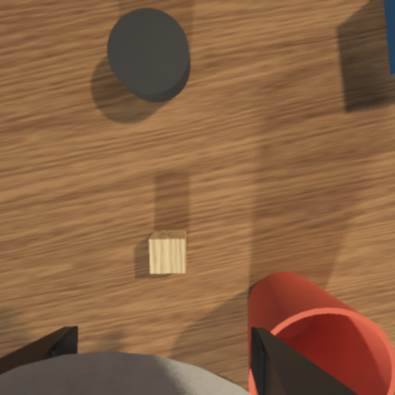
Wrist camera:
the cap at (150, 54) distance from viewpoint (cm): 18.3
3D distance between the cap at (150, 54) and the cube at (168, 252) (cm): 12.3
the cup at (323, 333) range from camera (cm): 22.0
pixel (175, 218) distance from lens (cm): 22.8
